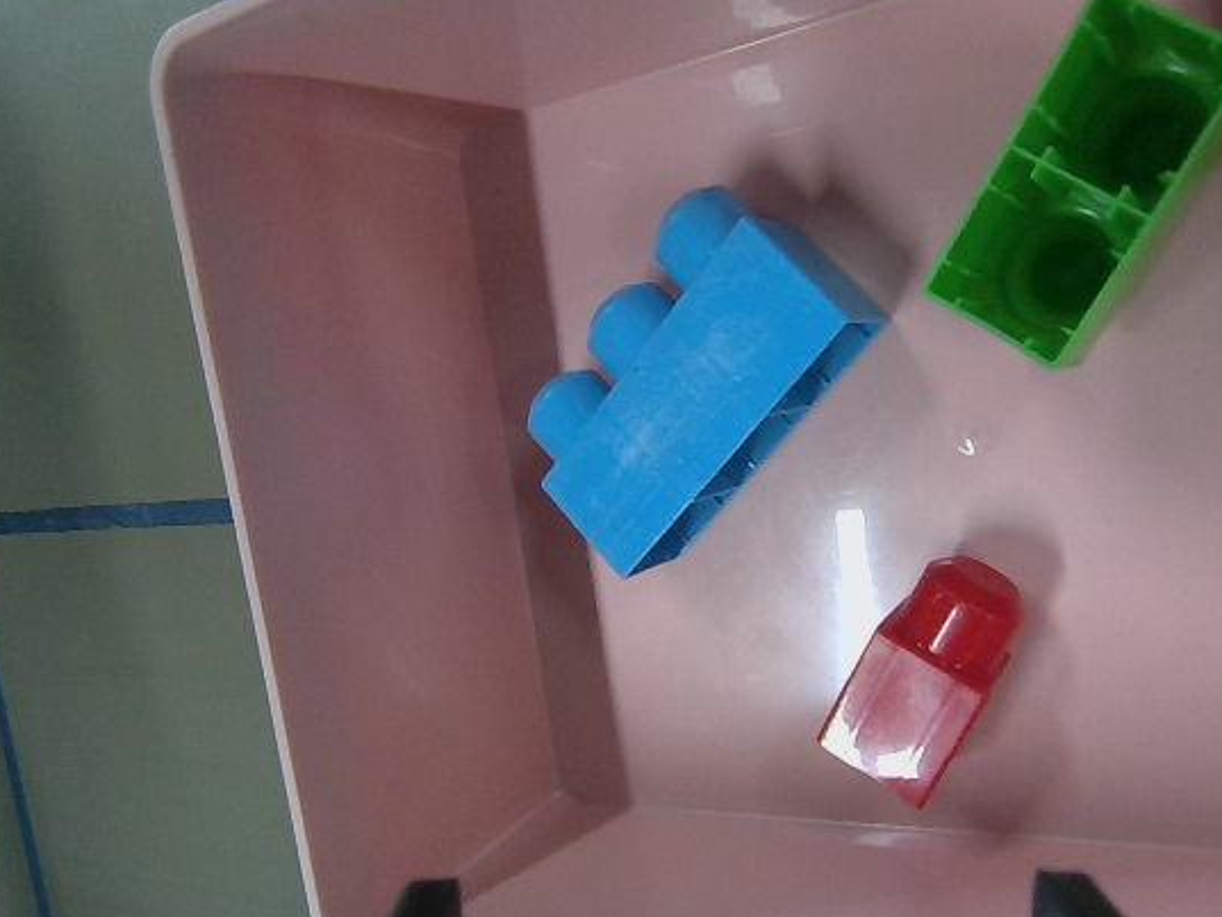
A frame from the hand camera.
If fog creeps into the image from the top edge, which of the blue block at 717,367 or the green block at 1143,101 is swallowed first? The green block
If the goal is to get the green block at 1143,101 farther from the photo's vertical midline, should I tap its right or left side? Left
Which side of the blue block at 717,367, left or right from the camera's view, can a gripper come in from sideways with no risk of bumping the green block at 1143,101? Left
